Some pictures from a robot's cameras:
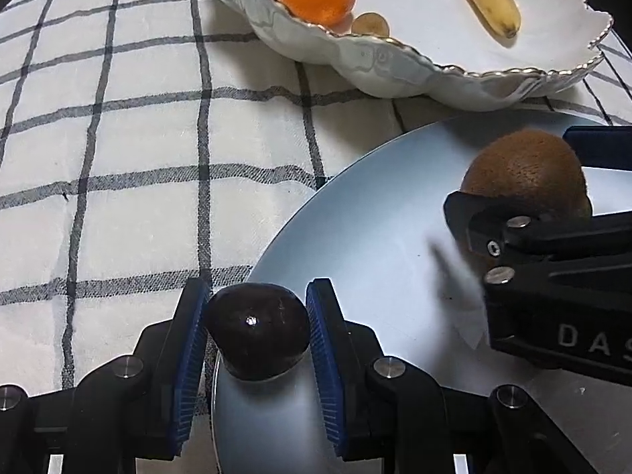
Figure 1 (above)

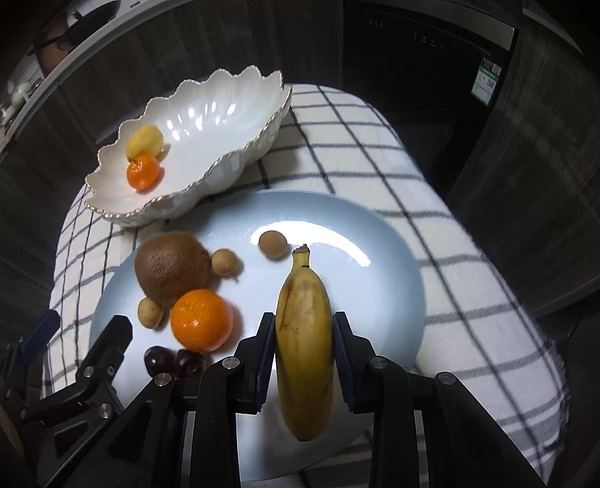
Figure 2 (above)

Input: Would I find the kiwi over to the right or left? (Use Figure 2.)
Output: left
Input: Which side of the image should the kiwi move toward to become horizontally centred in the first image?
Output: left
